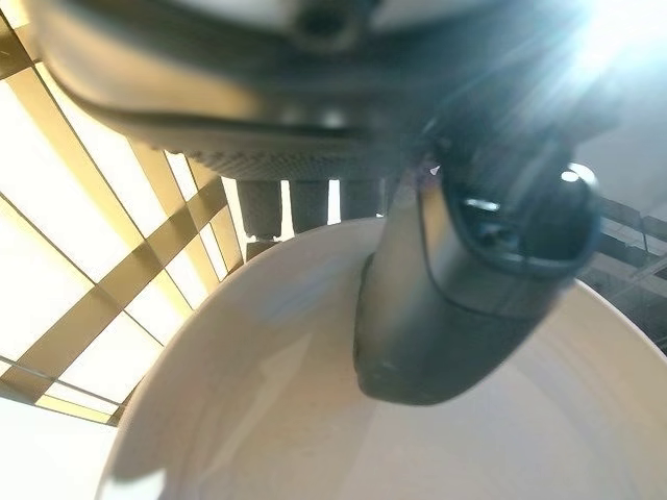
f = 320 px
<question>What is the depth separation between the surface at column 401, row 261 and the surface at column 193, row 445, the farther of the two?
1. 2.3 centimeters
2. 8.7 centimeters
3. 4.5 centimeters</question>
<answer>1</answer>
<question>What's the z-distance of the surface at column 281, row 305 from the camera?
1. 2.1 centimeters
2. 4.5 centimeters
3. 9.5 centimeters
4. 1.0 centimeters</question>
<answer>3</answer>
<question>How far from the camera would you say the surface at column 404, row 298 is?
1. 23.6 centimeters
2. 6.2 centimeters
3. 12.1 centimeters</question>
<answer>2</answer>
